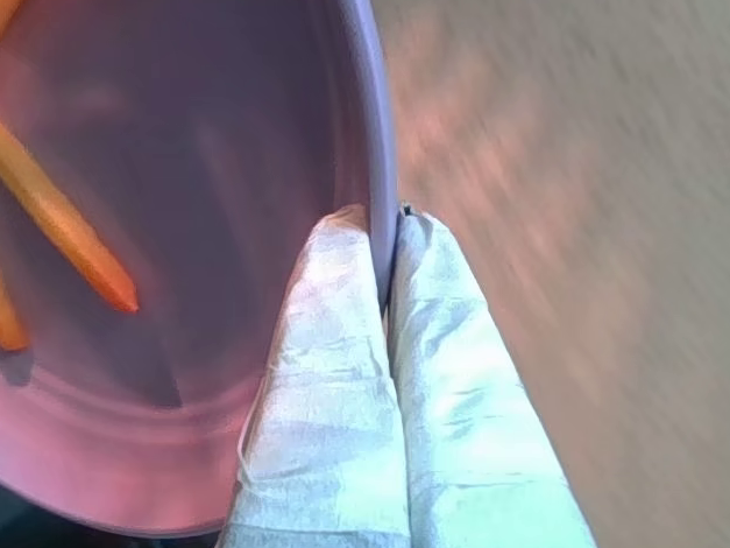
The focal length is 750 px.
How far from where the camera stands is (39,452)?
0.188 metres

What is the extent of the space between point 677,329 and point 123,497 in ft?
0.635

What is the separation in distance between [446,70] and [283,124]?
0.149 meters

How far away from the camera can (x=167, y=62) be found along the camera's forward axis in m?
0.156

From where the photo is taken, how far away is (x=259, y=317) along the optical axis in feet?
0.543

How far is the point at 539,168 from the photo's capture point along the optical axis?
275mm

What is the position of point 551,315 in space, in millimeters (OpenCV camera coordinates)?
(68, 15, 286)

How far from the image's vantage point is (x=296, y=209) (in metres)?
0.151

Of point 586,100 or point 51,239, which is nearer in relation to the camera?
point 51,239

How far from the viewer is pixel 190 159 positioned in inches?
6.40

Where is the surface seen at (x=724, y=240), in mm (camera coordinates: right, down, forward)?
(118, -11, 257)

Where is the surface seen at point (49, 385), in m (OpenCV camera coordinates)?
(-0.085, 0.030, 0.195)

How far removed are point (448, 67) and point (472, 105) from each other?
0.054 feet

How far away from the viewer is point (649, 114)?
25.7cm

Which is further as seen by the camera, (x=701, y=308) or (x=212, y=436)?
(x=701, y=308)

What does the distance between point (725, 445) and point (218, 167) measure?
0.212 meters

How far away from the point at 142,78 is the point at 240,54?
0.096ft

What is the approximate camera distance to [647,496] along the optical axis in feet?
0.948

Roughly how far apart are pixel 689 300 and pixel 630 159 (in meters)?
0.052

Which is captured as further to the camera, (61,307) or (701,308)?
(701,308)

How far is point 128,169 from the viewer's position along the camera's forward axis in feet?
0.562
